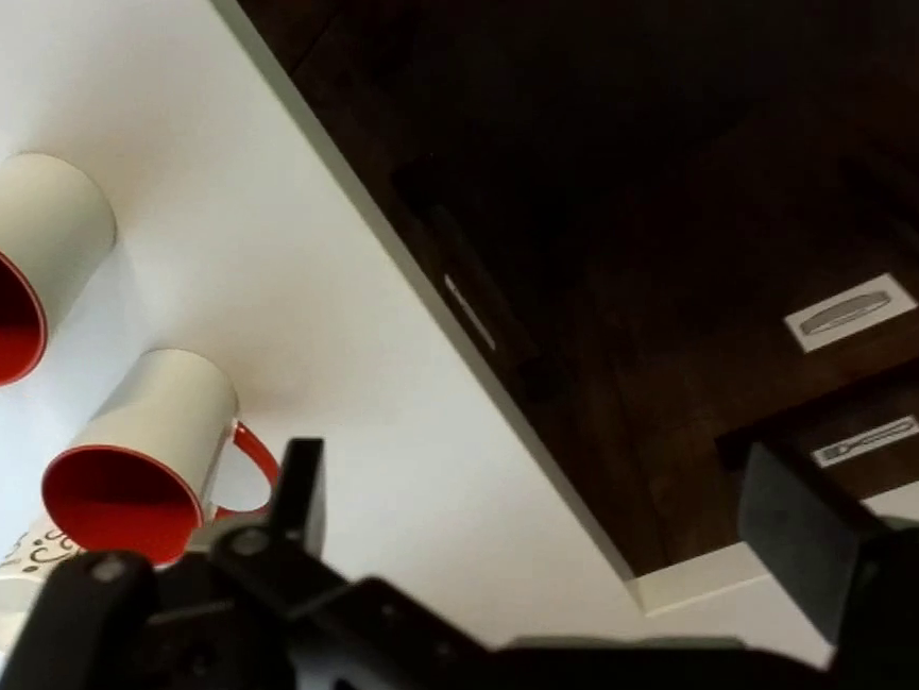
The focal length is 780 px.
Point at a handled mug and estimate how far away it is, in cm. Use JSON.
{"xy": [188, 409], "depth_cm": 46.3}
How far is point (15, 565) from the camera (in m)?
0.47
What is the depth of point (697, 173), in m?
1.16
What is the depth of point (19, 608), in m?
0.49
